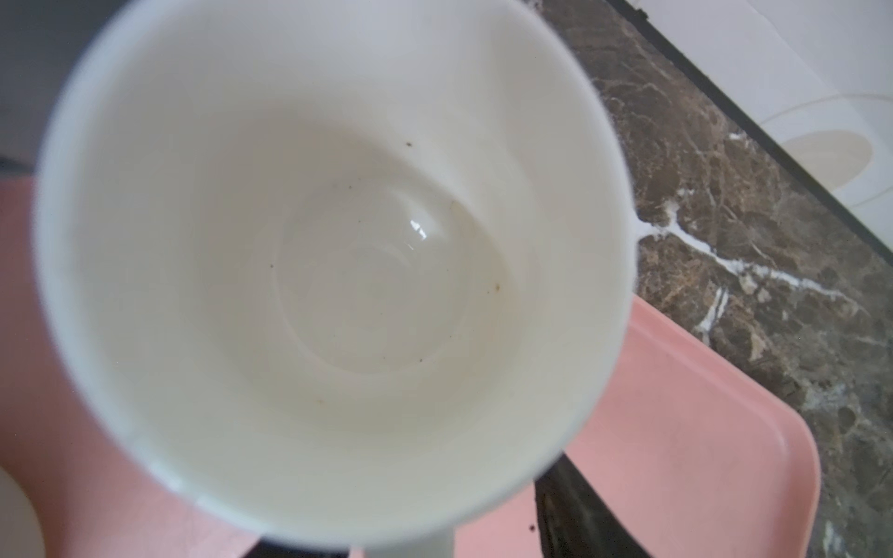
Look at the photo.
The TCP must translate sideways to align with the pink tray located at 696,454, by 13.1 cm right.
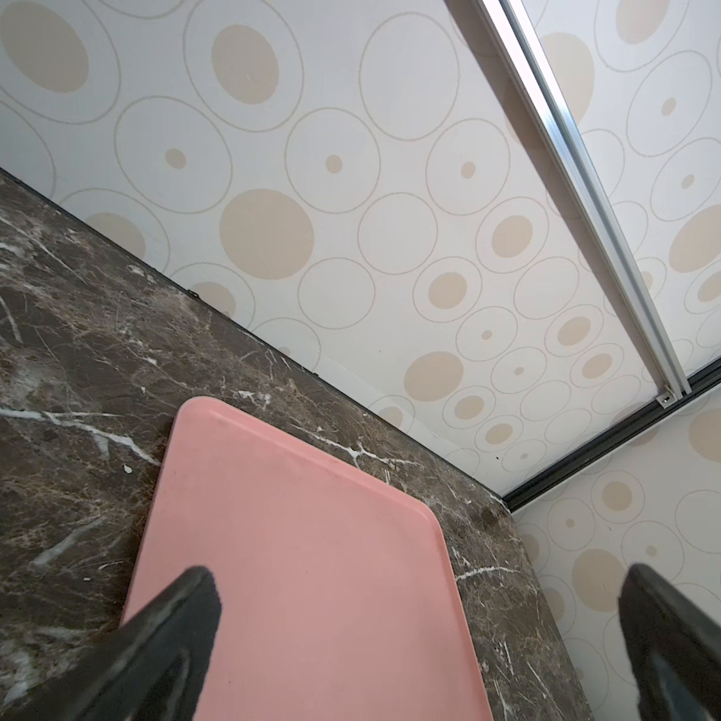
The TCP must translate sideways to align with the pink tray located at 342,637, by 6.0 cm left.
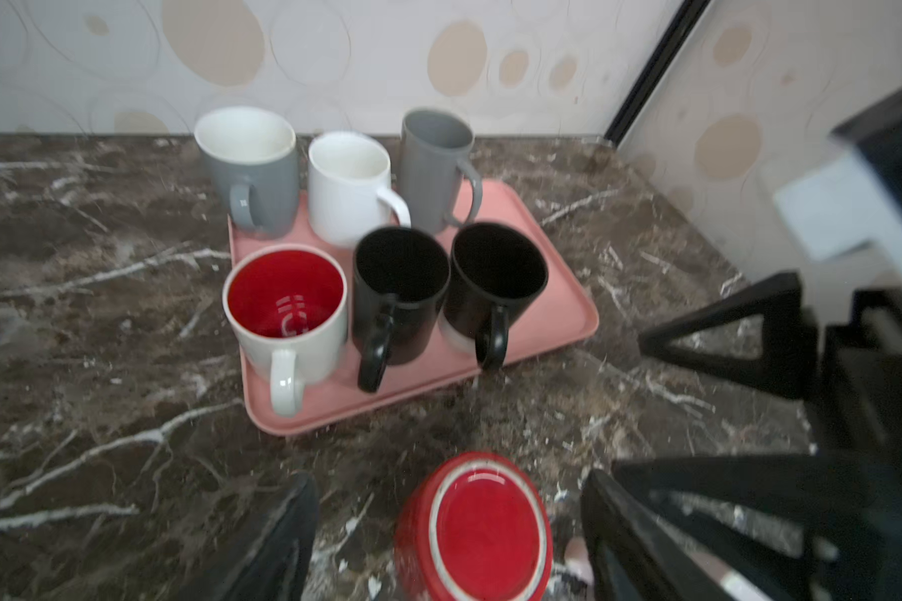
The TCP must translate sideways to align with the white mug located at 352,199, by 9.0 cm left.
